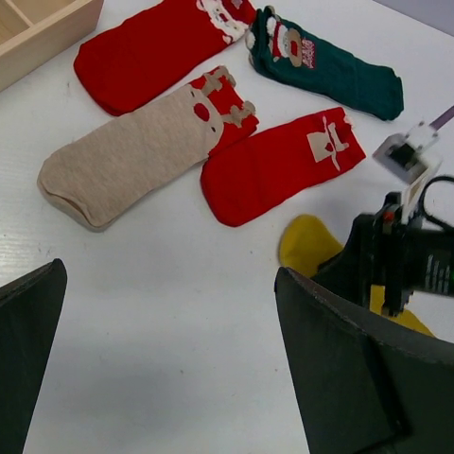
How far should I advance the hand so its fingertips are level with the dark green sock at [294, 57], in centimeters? I'd say 38.6 cm.
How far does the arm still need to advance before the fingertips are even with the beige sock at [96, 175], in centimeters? Still 16.8 cm.
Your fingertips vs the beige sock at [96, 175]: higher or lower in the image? In the image, the fingertips appear lower than the beige sock at [96, 175].
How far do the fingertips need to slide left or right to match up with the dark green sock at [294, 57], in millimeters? It's 140 mm to the right.
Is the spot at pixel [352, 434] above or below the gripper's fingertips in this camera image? The spot at pixel [352, 434] appears below the gripper's fingertips in the camera image.
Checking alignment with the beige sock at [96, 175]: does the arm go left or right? It's left for the beige sock at [96, 175].
